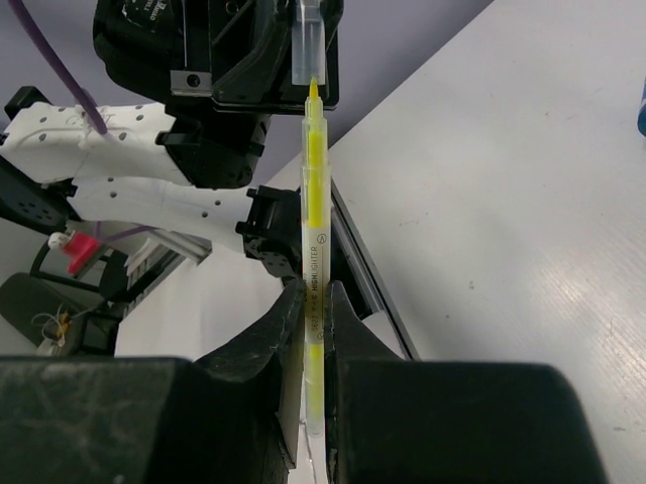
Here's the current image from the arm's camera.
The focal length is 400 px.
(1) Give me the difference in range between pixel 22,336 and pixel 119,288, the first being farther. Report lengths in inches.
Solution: 28.5
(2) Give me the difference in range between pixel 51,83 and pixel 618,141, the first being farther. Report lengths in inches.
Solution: 8.7
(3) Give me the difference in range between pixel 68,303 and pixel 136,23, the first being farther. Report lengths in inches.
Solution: 82.1
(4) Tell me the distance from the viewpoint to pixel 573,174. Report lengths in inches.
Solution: 15.3
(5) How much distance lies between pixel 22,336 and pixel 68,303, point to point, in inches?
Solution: 12.9
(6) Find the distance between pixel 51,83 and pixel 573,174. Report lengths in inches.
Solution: 28.3
